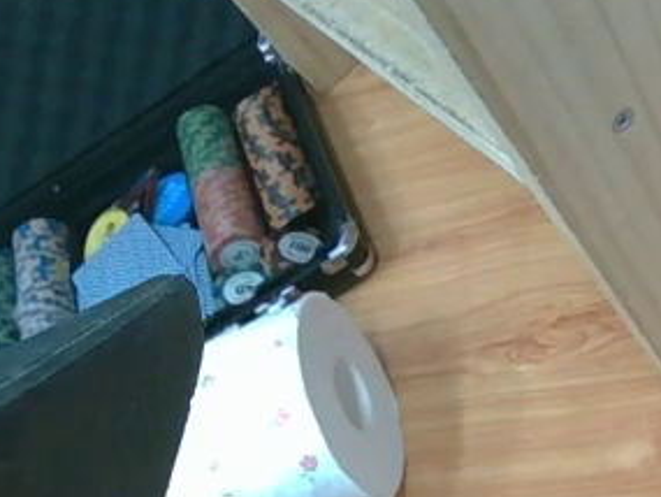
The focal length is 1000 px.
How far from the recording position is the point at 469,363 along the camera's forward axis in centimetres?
55.9

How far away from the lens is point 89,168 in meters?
0.784

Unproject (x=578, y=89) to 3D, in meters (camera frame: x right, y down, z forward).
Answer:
(0.078, -0.050, 0.304)

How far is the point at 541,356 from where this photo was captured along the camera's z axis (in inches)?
21.07

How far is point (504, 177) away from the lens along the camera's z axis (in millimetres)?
612

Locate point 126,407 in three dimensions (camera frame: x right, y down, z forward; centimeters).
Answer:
(-2.4, 1.9, 13.1)

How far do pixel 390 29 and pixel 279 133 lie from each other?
296 mm

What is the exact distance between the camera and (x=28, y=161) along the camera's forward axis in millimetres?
793

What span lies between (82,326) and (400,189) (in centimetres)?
53.4

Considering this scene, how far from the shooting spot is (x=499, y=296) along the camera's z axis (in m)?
0.570

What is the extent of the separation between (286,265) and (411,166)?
105 millimetres

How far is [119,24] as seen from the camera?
75.1cm

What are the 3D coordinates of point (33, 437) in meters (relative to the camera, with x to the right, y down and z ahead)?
(-0.029, 0.019, 0.109)

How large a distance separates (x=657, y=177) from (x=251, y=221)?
0.350 meters

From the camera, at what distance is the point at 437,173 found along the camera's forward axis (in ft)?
2.113

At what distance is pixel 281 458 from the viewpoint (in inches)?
19.00
